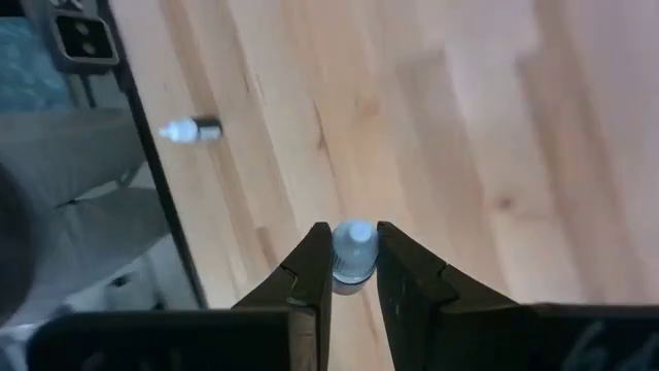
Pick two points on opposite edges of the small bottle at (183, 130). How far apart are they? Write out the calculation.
Physical span ≈ 4.5 cm
Opposite edges: (160, 130), (220, 130)
Apparent span = 220 - 160 = 60 px
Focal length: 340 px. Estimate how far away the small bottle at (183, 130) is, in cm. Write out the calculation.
Distance from the camera = focal length × physical span / apparent span = 340 × 4.5 / 60 = 25.5 cm
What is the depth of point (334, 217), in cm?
24.0
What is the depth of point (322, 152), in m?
0.233
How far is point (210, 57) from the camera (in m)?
0.266
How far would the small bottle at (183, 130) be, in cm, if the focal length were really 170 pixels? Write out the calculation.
Distance from the camera = focal length × physical span / apparent span = 170 × 4.5 / 60 = 12.8 cm
